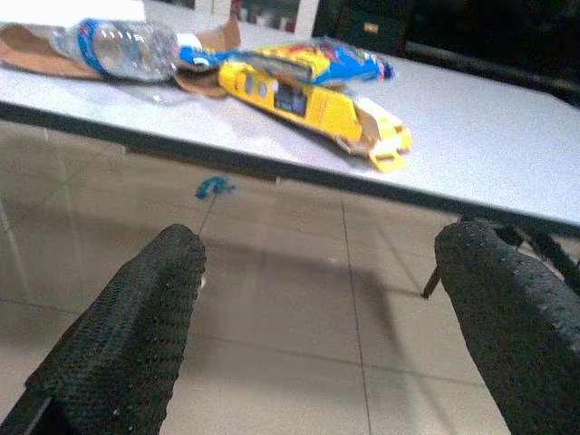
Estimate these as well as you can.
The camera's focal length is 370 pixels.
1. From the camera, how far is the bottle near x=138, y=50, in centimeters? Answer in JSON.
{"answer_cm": 33.6}
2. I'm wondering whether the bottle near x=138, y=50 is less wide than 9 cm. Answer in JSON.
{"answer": true}
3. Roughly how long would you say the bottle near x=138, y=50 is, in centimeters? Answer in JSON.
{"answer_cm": 12.7}
